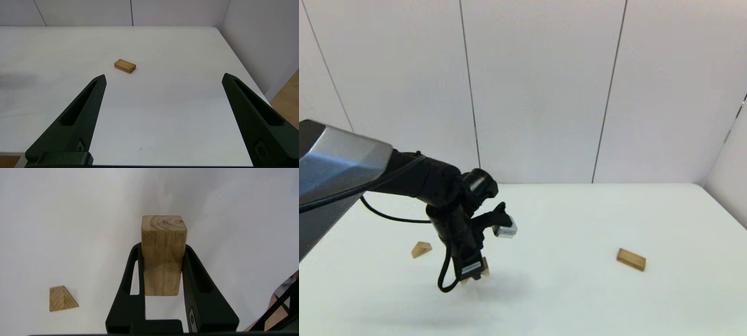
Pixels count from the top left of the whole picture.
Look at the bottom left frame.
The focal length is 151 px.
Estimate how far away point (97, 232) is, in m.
0.175
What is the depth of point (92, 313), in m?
0.253
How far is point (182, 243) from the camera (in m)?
0.097
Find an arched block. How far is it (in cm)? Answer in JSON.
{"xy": [163, 255], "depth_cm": 10.1}
